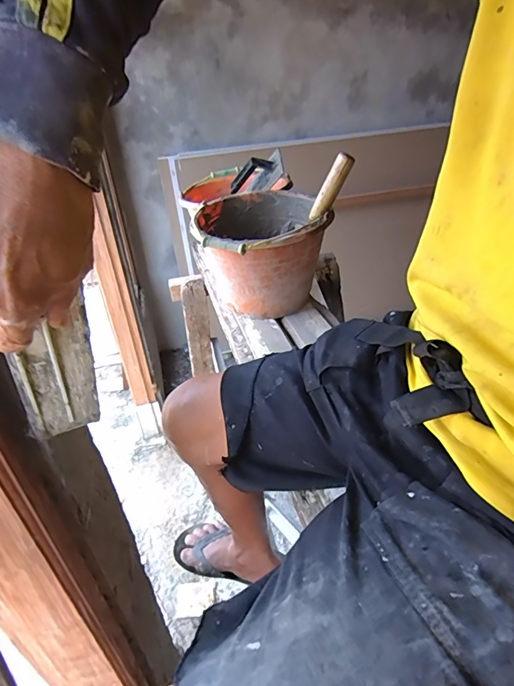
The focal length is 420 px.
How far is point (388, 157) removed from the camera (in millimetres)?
2355

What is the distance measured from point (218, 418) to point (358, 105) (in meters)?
2.235

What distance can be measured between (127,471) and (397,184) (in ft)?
7.017

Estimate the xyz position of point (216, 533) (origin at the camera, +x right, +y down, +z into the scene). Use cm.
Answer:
(-9.1, 42.9, 94.7)

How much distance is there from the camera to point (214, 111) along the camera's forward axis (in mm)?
2078

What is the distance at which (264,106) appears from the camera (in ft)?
7.090

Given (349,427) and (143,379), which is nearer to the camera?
(349,427)

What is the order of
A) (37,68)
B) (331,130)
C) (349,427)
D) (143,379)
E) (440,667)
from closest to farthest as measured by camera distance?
(37,68) → (440,667) → (349,427) → (143,379) → (331,130)

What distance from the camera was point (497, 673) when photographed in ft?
0.913

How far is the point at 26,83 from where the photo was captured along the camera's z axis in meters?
0.210

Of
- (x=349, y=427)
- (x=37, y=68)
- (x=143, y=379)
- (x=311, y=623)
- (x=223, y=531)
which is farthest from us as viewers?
(x=143, y=379)

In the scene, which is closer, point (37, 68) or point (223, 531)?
point (37, 68)

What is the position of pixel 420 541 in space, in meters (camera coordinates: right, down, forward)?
(0.125, 0.152, 0.322)

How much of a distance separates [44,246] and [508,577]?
1.212ft

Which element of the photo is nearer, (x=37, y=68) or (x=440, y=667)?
(x=37, y=68)

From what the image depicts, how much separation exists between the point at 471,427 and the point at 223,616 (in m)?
0.287

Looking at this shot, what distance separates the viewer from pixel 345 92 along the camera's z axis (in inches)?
86.24

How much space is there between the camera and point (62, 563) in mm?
486

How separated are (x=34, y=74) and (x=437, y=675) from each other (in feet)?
1.400

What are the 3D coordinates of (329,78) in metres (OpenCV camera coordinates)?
(0.366, -1.332, 2.120)

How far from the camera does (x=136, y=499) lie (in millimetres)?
1952

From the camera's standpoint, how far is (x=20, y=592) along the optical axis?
47.7cm

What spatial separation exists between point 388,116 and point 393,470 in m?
2.438
